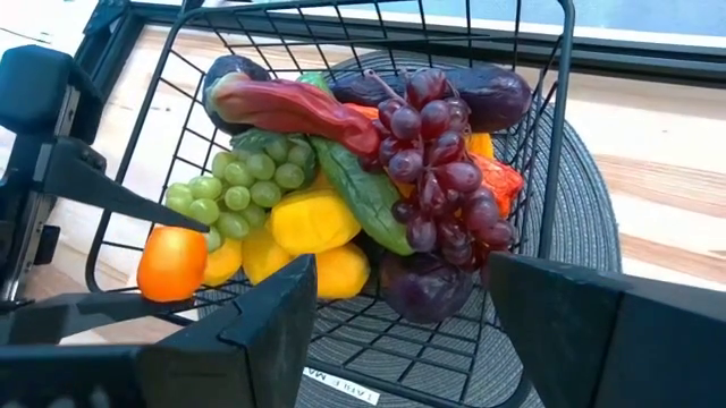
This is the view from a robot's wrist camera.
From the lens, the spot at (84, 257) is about 42 cm away.
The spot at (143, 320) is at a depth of 37 cm.
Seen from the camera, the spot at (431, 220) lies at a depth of 21 cm.
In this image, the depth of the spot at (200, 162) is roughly 41 cm.
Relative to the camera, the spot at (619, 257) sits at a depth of 26 cm.
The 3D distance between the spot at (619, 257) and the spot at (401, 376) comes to 18 cm.
